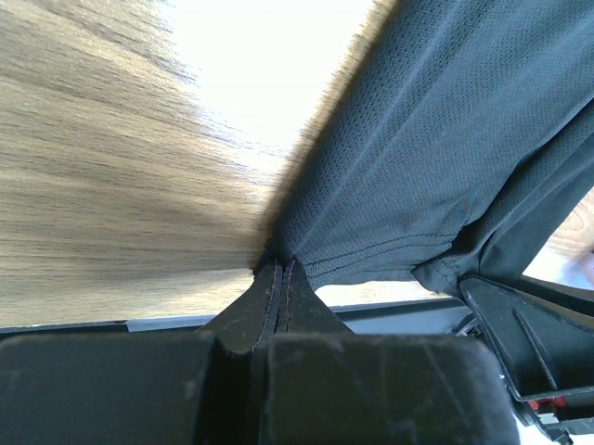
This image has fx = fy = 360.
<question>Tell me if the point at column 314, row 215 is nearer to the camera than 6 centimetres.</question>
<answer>no</answer>
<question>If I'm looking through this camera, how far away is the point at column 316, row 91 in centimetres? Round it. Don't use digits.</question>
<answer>ten centimetres</answer>
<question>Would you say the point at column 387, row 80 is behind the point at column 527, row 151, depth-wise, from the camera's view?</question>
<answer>no</answer>
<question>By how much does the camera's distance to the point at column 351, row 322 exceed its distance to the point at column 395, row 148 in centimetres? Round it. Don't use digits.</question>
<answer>twelve centimetres</answer>
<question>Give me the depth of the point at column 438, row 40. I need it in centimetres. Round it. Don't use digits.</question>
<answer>eleven centimetres</answer>
